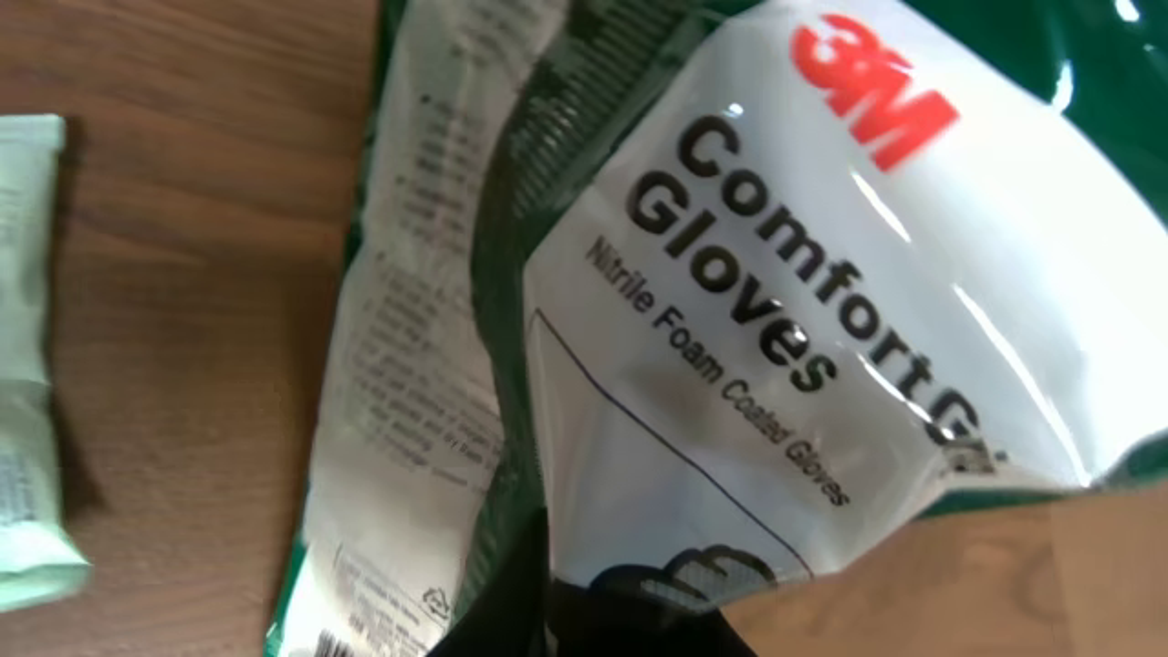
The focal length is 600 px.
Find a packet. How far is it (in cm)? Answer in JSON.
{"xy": [42, 563], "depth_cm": 14.7}
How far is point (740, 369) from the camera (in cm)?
6.1
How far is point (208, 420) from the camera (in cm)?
18.4
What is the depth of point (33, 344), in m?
0.161
